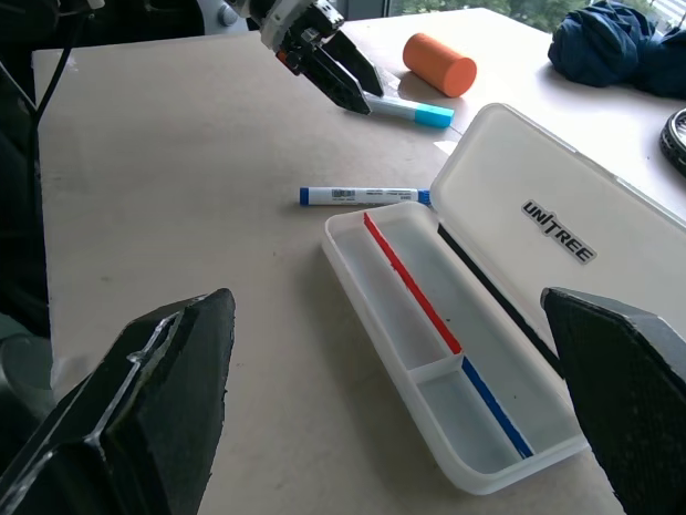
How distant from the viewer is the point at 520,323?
0.265 meters

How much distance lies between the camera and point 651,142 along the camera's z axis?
46.5cm

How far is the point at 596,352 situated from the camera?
82 millimetres

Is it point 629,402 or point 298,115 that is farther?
point 298,115

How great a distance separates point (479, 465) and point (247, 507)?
0.357 ft

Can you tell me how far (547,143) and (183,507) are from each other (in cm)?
26.8

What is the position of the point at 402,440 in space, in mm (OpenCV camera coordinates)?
(29, 90, 212)

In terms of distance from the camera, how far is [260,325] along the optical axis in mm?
259

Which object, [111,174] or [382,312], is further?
[111,174]

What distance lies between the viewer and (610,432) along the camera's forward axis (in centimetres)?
7.7

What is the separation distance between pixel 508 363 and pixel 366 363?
0.081 metres

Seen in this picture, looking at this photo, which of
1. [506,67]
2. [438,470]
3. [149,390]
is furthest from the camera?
[506,67]

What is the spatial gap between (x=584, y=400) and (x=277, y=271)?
0.226 metres

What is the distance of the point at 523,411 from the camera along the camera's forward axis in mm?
226

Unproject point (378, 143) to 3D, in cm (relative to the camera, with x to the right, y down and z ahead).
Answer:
(3.5, -11.1, 42.4)

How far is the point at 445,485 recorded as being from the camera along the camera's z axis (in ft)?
0.649

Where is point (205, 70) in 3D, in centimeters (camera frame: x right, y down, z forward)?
(-17.0, -23.1, 52.9)

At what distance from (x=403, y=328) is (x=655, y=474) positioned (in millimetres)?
195

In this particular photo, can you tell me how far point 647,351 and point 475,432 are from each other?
164mm

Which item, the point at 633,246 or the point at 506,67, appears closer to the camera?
the point at 633,246

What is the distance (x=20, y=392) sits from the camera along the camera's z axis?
1.205ft

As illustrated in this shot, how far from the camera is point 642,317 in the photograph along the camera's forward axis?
0.077 meters

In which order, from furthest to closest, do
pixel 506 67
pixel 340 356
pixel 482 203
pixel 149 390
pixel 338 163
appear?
pixel 506 67
pixel 338 163
pixel 482 203
pixel 340 356
pixel 149 390
